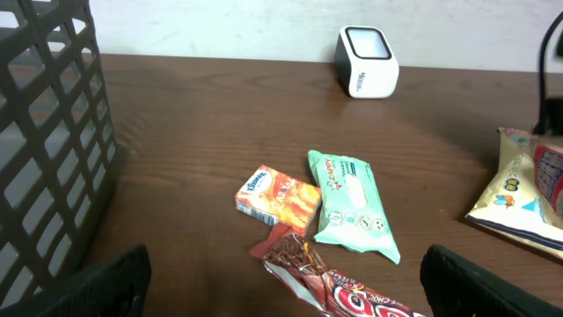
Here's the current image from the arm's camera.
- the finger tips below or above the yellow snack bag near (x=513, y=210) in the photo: below
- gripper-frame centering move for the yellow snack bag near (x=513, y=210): right: 0.23 m / down: 0.10 m
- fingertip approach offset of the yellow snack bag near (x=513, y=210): 0.16 m
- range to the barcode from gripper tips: 0.18 m
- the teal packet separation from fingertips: 0.19 m
